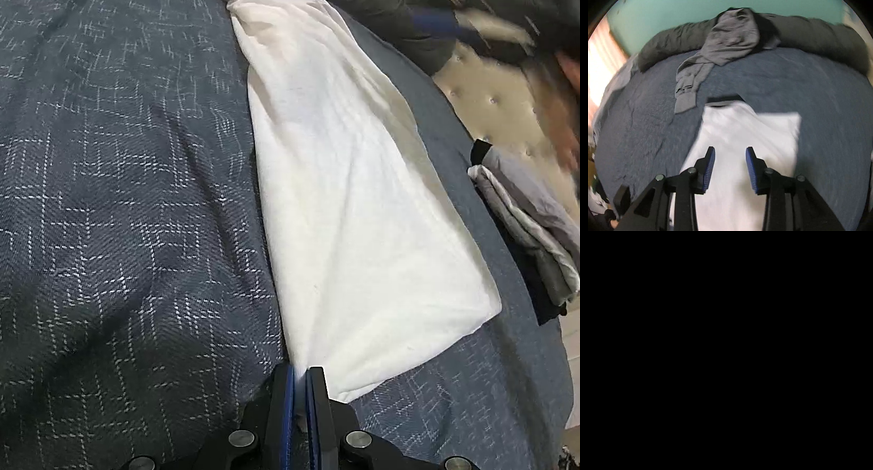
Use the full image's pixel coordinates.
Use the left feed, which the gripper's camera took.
the white garment at (349, 204) depth (from camera): 6.5 in.
the dark blue bedspread at (60, 194) camera depth: 3.4 in.
the point at (368, 313) depth (from camera): 5.7 in.
the point at (499, 408) distance from viewpoint: 8.9 in.
